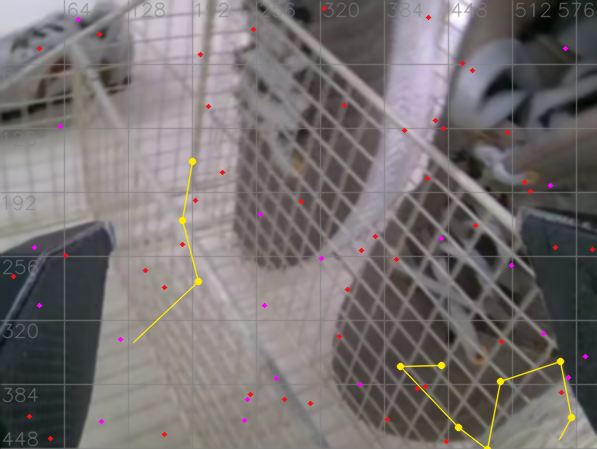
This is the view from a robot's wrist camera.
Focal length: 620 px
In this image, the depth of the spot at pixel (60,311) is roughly 7.6cm.
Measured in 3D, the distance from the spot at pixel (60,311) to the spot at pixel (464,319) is 14.7cm.
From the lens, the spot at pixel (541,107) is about 15.2cm away.
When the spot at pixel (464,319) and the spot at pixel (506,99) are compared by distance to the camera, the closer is the spot at pixel (506,99).
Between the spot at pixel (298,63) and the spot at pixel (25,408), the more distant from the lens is the spot at pixel (298,63).
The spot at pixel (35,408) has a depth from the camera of 6.7cm.
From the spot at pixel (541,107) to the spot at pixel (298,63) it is 12.0cm.
